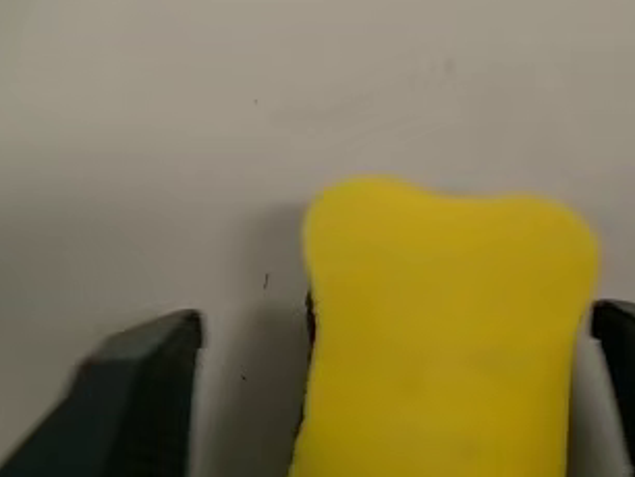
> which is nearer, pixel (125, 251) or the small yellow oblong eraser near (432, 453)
The small yellow oblong eraser near (432, 453).
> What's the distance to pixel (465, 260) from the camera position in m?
Around 0.103 m.
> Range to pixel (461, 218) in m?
Around 0.107 m.
